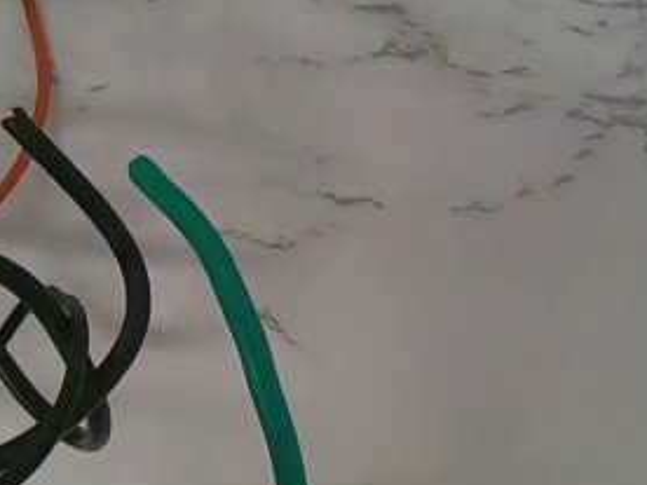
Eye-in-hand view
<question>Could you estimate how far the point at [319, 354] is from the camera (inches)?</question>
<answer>5 inches</answer>
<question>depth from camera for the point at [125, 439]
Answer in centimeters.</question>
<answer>13 centimeters</answer>
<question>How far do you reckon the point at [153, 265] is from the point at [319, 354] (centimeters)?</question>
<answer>3 centimeters</answer>
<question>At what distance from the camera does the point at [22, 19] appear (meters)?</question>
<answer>0.14 meters</answer>
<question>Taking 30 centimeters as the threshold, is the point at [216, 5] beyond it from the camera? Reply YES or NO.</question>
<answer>NO</answer>
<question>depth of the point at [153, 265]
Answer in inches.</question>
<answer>5 inches</answer>
